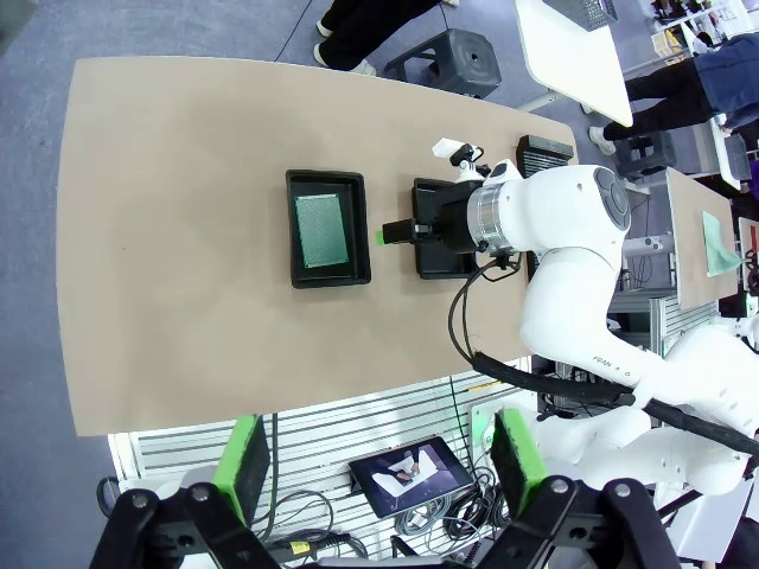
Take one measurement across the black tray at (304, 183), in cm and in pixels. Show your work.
True size ≈ 12.9 cm
Edge pixels: (291, 230), (365, 226)
Apparent size = √((365 − 291)² + (230 − 226)²) = 74 px
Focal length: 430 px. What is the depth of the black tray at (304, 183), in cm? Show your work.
Distance = focal length × true size ÷ apparent size = 430 × 12.9 ÷ 74 = 75.0 cm
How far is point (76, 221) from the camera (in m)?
0.51
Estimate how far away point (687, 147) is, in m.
3.52
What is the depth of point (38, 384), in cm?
110.1
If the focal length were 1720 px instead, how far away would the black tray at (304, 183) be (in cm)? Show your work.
Distance = focal length × true size ÷ apparent size = 1720 × 12.9 ÷ 74 = 299.8 cm
